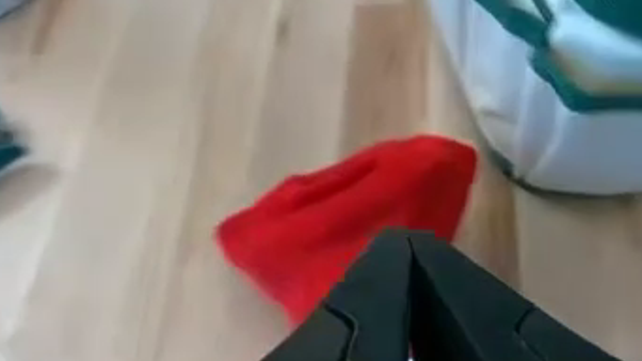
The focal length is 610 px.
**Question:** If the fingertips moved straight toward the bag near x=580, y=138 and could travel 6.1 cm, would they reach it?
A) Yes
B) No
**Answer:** B

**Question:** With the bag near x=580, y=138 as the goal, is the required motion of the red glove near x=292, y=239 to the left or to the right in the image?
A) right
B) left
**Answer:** A

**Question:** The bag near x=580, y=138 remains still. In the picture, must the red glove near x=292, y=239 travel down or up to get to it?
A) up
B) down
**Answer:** A

